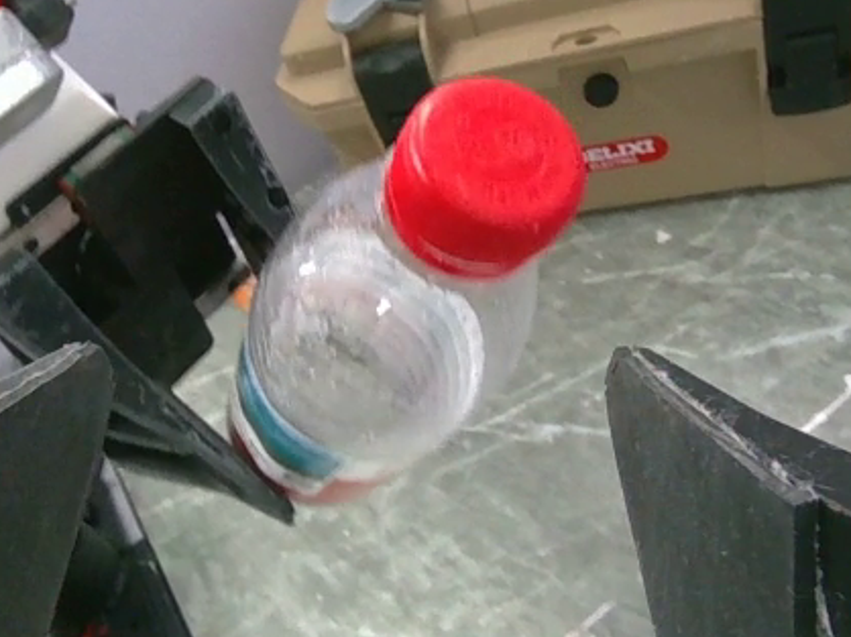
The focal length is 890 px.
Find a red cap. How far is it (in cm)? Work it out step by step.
Location: (487, 167)
Edge pixels: (409, 248), (552, 106)
Size in the image = √((552 − 409)² + (248 − 106)²) = 202 px
Actual size ≈ 3.4 cm
Distance from the camera = focal length × actual size ÷ size in the image = 890 × 3.4 ÷ 202 = 15.0 cm
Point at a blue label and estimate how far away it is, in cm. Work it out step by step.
Location: (302, 456)
Edge pixels: (236, 378), (323, 479)
Size in the image = √((323 − 236)² + (479 − 378)²) = 133 px
Actual size ≈ 3.7 cm
Distance from the camera = focal length × actual size ÷ size in the image = 890 × 3.7 ÷ 133 = 24.8 cm
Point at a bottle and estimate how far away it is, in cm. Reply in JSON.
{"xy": [444, 308], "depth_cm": 17.6}
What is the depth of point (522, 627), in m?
0.498
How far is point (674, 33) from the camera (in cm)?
53.5
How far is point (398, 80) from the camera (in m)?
0.591
